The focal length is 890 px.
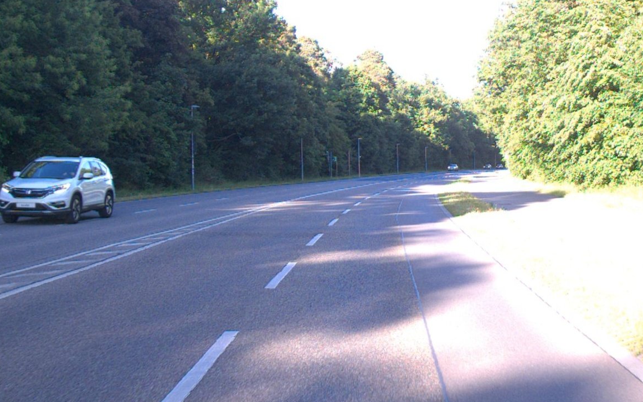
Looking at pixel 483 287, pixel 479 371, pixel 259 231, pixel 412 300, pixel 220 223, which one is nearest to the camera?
pixel 479 371

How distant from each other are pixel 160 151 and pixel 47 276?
41744mm

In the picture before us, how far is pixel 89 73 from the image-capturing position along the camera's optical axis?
136 ft

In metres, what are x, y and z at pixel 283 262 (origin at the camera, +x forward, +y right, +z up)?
(14.09, -0.59, -0.91)

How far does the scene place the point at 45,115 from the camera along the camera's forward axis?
131 feet

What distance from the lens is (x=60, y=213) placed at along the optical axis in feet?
79.3

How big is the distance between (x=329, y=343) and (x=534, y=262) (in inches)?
277

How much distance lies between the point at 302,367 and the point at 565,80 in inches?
1445

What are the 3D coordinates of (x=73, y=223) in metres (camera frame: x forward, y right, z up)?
(23.75, -6.36, -0.54)

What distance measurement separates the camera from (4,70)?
3478 centimetres

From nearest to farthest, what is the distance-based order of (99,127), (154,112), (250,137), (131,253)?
(131,253) < (99,127) < (154,112) < (250,137)

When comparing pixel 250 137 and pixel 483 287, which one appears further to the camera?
pixel 250 137

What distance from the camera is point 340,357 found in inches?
285

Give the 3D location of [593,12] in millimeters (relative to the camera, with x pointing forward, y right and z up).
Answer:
(39802, 12456, 8222)

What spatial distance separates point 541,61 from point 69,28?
101ft

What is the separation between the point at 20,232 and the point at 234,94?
49.7 meters

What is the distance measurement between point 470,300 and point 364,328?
2117 mm

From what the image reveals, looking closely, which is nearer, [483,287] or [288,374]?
[288,374]

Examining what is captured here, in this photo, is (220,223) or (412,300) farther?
(220,223)

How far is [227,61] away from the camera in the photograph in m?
68.5

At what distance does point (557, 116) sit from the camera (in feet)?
138

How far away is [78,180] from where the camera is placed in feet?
79.7

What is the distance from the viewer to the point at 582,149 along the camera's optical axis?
40.1 m
